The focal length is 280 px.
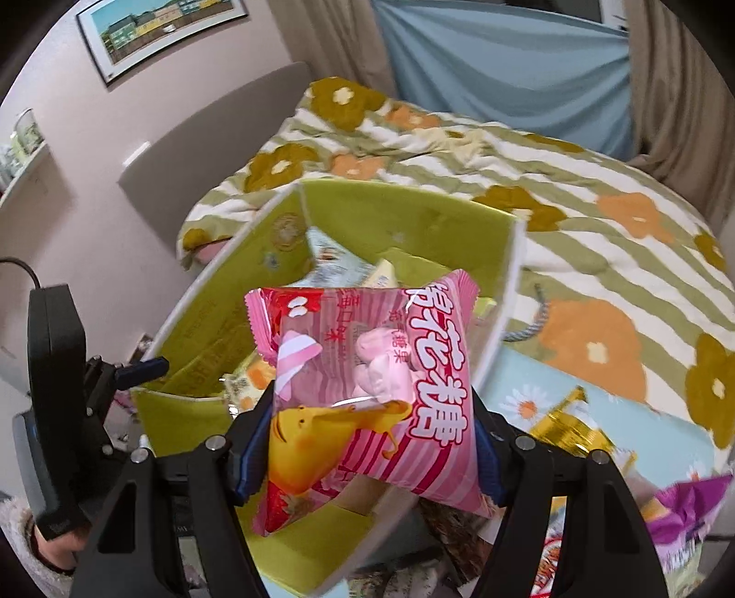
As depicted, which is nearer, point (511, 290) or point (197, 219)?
point (511, 290)

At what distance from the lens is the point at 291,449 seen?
74 millimetres

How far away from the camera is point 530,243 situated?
499mm

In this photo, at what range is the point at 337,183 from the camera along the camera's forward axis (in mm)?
272

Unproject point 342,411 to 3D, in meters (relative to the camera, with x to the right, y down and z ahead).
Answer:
(-0.007, 0.028, 0.077)

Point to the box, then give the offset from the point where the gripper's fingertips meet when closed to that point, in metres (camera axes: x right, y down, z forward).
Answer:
(404, 221), offset (0.035, -0.127, 0.136)

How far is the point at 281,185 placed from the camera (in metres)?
0.786

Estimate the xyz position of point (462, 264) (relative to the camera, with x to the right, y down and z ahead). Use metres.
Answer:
(0.092, -0.048, 0.261)

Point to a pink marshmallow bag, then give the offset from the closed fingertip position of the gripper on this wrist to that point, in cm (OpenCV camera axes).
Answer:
[368,391], offset (-0.1, -1.3, -4.7)

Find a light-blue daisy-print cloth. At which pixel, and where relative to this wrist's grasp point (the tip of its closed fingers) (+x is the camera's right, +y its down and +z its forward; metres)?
(528,396), offset (0.153, 0.042, 0.101)

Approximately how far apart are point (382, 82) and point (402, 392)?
1417 millimetres

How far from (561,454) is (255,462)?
97 millimetres

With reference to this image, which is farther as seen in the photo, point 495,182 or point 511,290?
point 495,182

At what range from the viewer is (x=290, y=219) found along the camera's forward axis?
0.305m

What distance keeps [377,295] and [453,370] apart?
39 millimetres

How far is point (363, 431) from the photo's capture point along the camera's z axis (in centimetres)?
7.9

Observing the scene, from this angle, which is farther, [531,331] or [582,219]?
[582,219]

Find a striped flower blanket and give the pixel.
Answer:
[597,193]

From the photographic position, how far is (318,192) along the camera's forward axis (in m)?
0.291

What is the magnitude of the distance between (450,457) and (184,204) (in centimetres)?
120.8

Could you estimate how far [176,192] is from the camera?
0.838m
